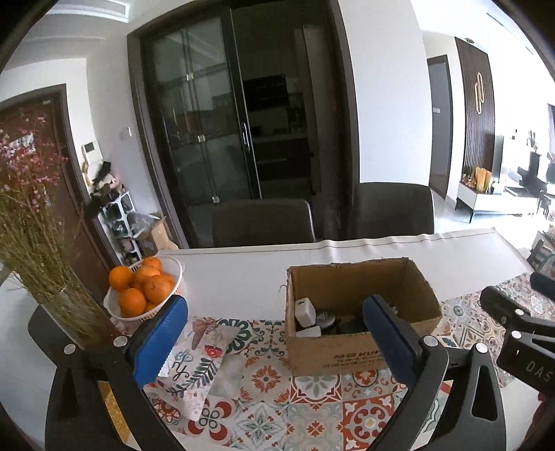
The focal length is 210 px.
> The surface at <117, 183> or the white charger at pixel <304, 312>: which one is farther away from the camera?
The surface at <117, 183> is farther.
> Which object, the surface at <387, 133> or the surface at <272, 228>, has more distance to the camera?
I'd go with the surface at <387, 133>.
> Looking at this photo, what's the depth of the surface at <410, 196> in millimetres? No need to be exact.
734 millimeters, roughly.
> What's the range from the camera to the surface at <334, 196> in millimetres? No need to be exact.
Approximately 1660 millimeters.
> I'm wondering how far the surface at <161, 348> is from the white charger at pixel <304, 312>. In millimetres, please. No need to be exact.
That's roughly 315 millimeters.
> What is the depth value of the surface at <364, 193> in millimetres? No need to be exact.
It's roughly 781 millimeters from the lens.
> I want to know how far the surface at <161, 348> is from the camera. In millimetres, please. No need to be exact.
Maybe 80 millimeters.
